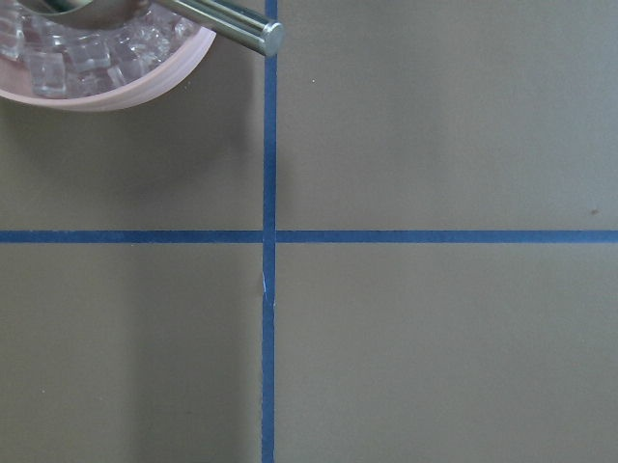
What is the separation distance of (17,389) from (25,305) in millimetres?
67

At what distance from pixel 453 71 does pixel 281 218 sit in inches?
7.20

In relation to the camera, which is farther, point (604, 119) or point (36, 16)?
point (604, 119)

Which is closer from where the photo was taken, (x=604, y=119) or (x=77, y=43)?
(x=77, y=43)

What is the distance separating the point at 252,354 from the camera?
13.99 inches

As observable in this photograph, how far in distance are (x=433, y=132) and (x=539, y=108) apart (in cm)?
8.9

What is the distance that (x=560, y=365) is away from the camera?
1.170ft

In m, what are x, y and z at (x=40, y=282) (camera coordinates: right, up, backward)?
(-0.216, -0.042, -0.356)

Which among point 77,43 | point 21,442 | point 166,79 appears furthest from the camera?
point 21,442

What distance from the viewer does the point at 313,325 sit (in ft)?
1.167

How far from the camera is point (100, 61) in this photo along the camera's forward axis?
0.309 m

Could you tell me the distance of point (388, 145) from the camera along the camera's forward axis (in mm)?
360

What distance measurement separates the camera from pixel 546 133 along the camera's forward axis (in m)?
0.361

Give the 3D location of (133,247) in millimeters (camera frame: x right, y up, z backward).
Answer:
(-141, -14, -357)

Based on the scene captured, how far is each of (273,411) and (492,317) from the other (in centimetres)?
19.0

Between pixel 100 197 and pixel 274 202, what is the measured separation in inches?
5.48

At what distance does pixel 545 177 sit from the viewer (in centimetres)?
36.0

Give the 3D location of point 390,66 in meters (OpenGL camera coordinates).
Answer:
(0.065, 0.133, -0.361)

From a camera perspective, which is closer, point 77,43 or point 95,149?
point 77,43

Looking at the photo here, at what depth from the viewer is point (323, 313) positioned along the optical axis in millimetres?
356

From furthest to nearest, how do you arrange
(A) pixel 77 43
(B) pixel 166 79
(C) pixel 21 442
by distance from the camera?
(C) pixel 21 442 > (A) pixel 77 43 > (B) pixel 166 79

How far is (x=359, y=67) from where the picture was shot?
0.361m

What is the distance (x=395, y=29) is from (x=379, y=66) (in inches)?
1.30
